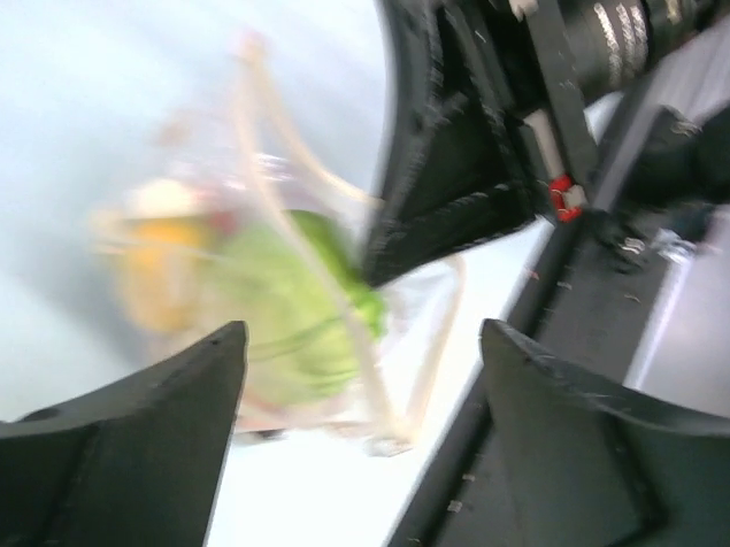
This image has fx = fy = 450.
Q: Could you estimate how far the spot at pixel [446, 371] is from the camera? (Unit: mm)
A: About 397 mm
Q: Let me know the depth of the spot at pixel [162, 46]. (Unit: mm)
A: About 360 mm
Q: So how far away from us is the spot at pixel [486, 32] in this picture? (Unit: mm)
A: About 132 mm
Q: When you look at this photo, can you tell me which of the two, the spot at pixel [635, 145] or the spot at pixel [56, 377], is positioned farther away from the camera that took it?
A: The spot at pixel [635, 145]
